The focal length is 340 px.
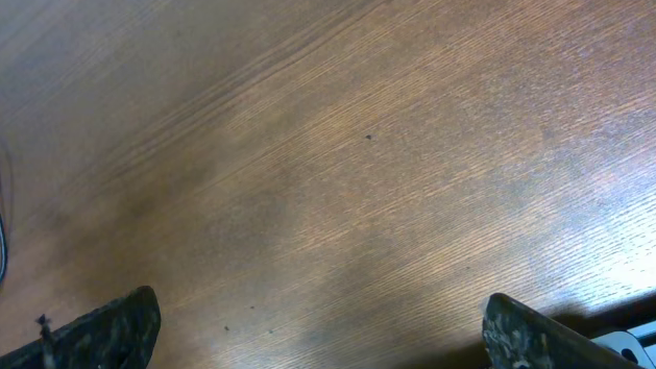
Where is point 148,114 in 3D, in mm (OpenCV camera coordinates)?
(-218, -86, 407)

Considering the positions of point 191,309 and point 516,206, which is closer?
point 516,206

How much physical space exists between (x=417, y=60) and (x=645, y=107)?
17.4 centimetres

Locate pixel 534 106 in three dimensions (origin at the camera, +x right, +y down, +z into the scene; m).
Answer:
(0.169, -0.063, 0.276)

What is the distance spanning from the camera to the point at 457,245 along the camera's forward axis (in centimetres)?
28.4

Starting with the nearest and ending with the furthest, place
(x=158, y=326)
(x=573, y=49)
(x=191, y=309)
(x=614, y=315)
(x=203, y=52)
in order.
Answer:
(x=158, y=326)
(x=614, y=315)
(x=573, y=49)
(x=191, y=309)
(x=203, y=52)

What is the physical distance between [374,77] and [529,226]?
0.185m

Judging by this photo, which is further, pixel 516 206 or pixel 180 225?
pixel 180 225

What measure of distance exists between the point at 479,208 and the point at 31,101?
0.607 metres

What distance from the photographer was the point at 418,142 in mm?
302

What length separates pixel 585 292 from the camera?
0.834ft

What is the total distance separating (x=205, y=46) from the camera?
38.9 centimetres

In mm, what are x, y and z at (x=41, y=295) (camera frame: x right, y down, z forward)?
(-376, 146, 436)

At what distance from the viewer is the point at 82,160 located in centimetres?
43.6

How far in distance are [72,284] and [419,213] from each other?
43.3 cm

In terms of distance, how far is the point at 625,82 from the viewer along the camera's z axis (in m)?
0.258

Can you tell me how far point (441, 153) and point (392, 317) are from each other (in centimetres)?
14.9

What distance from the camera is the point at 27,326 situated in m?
0.438

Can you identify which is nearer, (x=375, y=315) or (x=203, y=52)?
(x=375, y=315)

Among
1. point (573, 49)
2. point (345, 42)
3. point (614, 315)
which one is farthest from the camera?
point (345, 42)

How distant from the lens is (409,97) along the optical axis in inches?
12.13

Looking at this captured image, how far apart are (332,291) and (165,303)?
19.7 centimetres

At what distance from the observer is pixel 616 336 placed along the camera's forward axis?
22.3 centimetres
